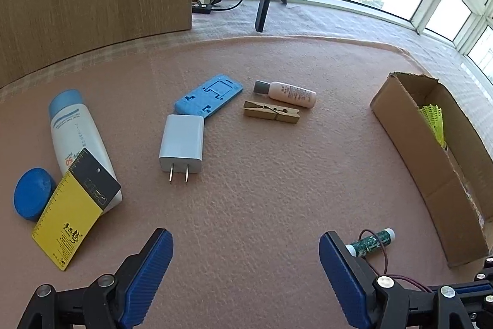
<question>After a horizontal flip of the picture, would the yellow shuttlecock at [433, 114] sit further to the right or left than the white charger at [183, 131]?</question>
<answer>Left.</answer>
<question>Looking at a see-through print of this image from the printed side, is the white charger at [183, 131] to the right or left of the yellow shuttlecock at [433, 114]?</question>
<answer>Left.</answer>
